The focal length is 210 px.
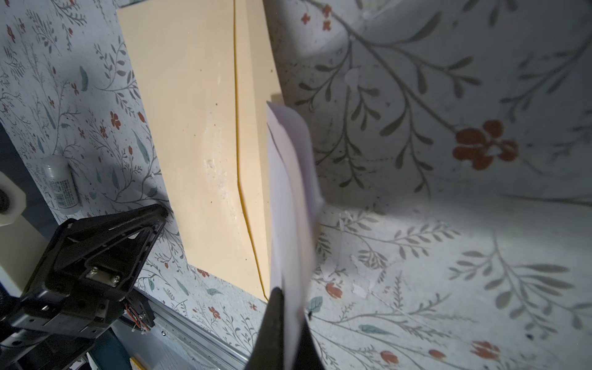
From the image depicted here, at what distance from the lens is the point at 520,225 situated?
0.08 m

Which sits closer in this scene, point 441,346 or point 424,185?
point 424,185

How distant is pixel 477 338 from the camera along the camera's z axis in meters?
0.11

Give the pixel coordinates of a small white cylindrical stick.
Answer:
(63, 185)

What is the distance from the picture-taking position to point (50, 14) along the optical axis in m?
0.19

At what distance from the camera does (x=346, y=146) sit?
0.11 metres

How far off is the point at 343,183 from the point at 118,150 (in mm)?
239

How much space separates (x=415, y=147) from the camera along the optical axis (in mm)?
92

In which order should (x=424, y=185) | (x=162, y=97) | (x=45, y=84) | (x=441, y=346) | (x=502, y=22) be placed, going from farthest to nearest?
(x=45, y=84) → (x=162, y=97) → (x=441, y=346) → (x=424, y=185) → (x=502, y=22)

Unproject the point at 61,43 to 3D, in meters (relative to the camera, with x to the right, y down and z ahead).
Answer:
(-0.219, -0.125, 0.202)

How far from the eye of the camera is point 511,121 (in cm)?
7.5

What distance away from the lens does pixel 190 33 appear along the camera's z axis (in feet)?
0.42

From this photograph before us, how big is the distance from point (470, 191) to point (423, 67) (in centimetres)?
5.2

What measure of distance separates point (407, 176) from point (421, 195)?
0.035ft

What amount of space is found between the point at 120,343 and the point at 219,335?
694 mm

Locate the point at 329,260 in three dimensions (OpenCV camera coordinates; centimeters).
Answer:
(2.9, 5.0, 13.8)

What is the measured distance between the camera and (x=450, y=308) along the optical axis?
0.361 feet

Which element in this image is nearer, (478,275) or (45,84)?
(478,275)
